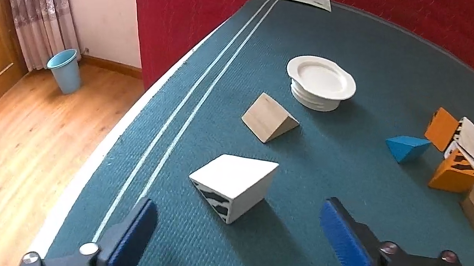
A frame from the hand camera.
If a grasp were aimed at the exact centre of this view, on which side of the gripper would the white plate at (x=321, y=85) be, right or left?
Right.
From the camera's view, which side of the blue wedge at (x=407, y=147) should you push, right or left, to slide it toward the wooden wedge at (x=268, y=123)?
Right.
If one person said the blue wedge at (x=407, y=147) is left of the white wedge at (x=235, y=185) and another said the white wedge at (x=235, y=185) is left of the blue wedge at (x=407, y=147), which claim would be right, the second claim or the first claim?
The second claim.
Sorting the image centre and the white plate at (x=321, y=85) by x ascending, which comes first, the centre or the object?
The centre.
